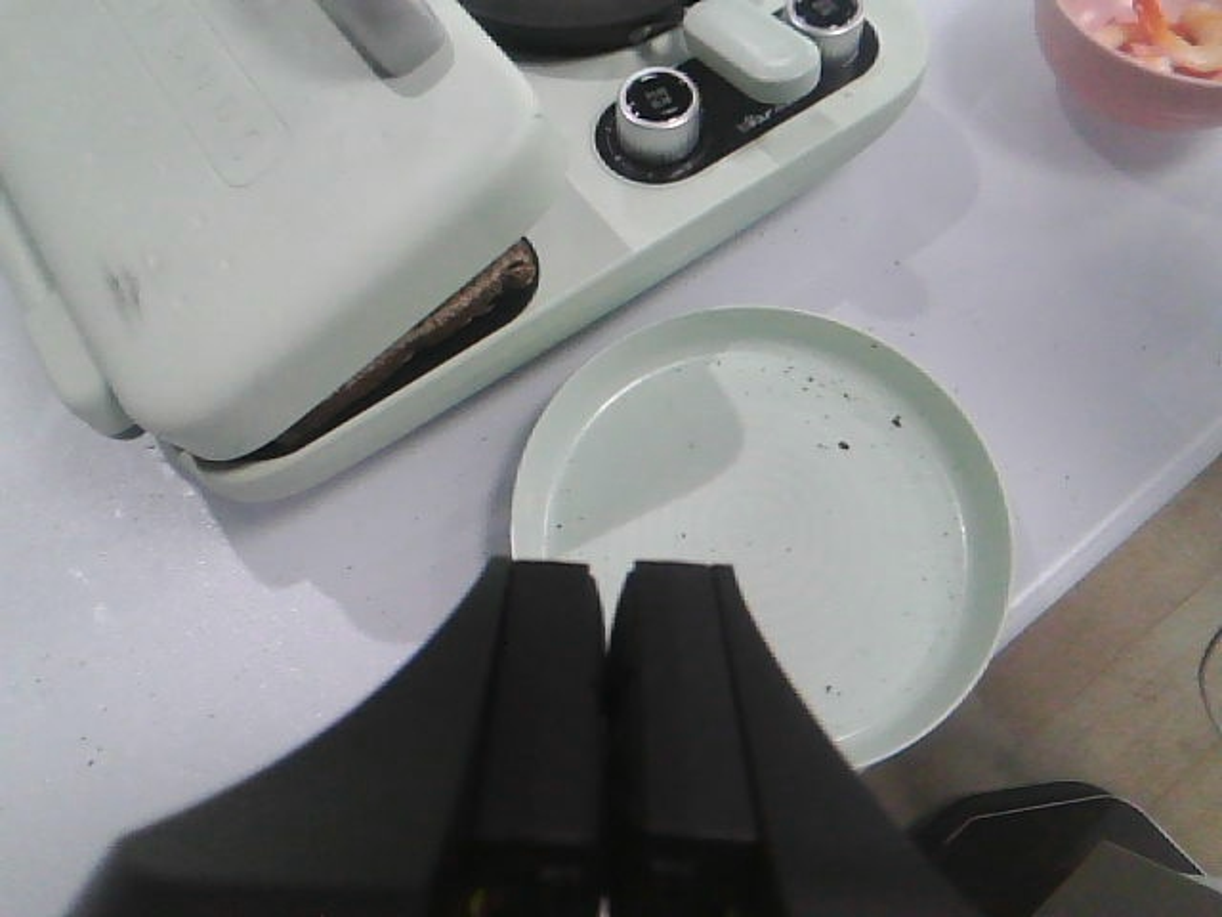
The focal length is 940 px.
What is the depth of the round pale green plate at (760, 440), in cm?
34.7
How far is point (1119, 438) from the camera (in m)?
0.381
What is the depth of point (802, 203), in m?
0.440
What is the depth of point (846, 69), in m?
0.395
